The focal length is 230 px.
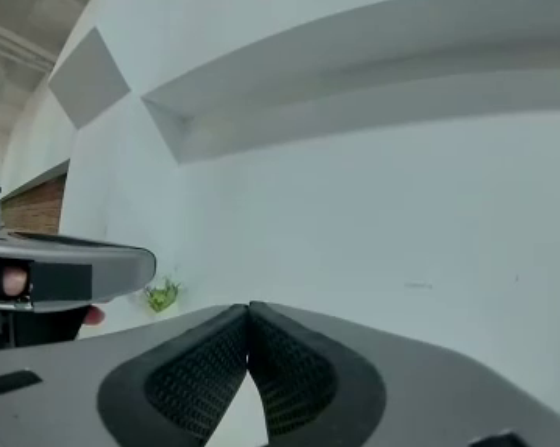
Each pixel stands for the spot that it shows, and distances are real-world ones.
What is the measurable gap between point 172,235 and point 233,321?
1.877 ft

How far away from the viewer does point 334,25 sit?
315 millimetres

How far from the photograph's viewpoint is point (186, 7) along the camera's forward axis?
1.509 ft

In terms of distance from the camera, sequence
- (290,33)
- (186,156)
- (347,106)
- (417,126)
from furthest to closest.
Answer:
(186,156) > (347,106) > (417,126) > (290,33)

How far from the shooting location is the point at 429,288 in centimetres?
36.5

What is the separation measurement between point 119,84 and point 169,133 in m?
0.19

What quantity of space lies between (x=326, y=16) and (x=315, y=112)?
0.652 ft

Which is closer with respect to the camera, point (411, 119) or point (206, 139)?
point (411, 119)

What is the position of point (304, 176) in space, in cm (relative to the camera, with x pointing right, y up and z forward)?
(5.2, 9.4, 47.0)

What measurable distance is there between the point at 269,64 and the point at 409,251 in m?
0.45

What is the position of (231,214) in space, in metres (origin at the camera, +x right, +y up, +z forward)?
(-0.111, 0.020, 0.534)

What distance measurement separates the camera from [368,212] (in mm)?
417

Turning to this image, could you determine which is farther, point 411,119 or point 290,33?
point 411,119

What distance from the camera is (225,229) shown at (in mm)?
536

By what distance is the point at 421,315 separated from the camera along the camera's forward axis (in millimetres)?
366

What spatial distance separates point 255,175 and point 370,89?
30.9 centimetres

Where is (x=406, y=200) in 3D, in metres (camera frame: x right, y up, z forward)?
(0.222, 0.036, 0.391)

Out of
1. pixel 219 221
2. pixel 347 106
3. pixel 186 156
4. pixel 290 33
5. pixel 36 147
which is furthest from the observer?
pixel 36 147

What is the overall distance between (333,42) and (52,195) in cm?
178.2

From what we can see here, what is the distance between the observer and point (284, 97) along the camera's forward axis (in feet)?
1.64

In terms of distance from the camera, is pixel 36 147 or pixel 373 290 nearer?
pixel 373 290

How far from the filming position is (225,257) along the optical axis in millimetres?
530

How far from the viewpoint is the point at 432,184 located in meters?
0.37
